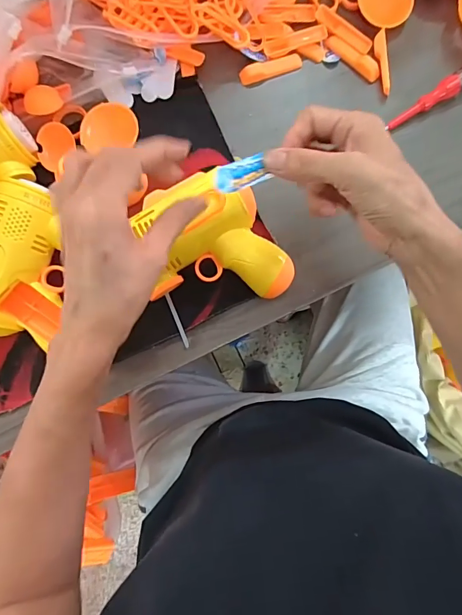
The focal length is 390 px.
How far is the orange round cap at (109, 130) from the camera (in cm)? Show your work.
Edges: (80, 127), (138, 127)
Physical size ≈ 5.7 cm
Size in the image = 138 - 80 = 58 px
Distance = focal length × physical size / size in the image = 390 × 5.7 / 58 = 38.3 cm
